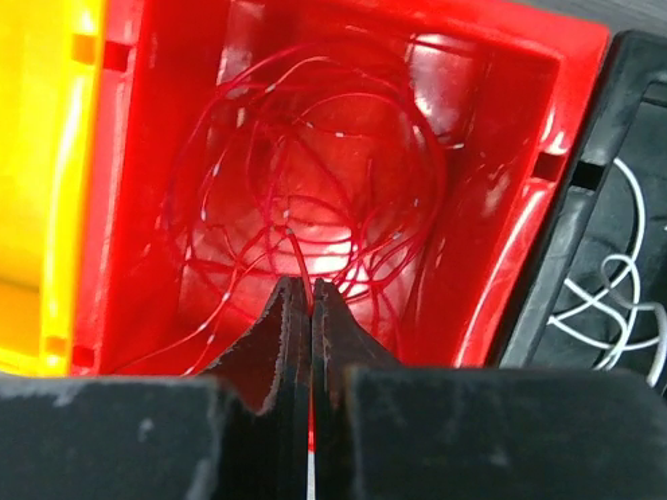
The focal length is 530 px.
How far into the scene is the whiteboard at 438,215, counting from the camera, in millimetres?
Whiteboard not found.
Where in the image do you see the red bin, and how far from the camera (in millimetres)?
361,6, 122 millimeters
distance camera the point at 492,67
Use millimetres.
182 millimeters.
